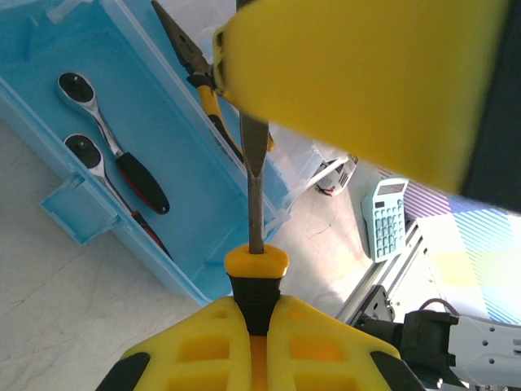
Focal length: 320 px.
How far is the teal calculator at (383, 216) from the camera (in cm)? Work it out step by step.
Physical size ≈ 14.9 cm
Opposite edges: (381, 262), (385, 178)
Size in the image = √((385 − 381)² + (262 − 178)²) = 84 px
Depth = focal length × physical size / size in the image = 320 × 14.9 / 84 = 56.8 cm
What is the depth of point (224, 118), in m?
0.294
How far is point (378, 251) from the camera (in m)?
0.560
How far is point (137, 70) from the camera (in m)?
0.329
